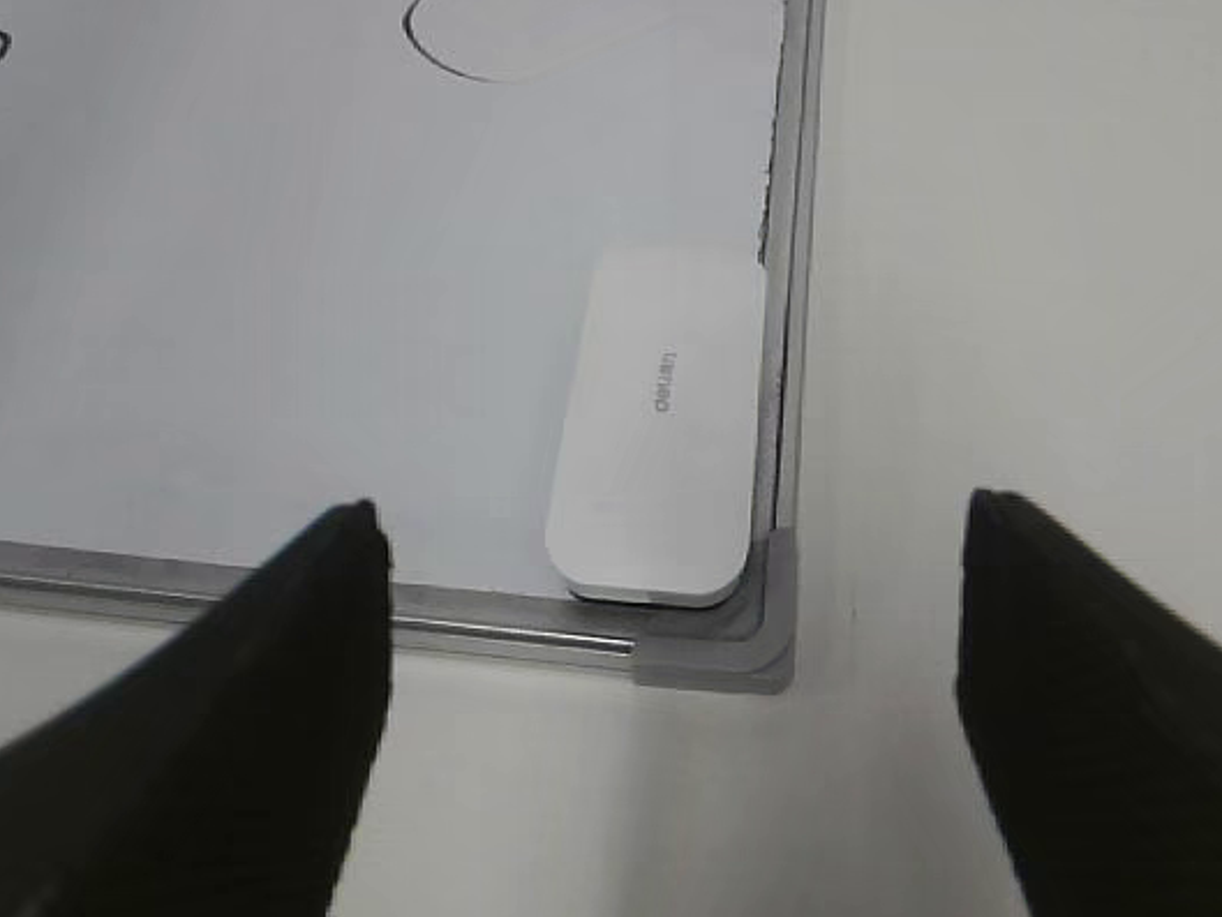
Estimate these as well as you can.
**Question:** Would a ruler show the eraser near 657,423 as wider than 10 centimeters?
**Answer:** nope

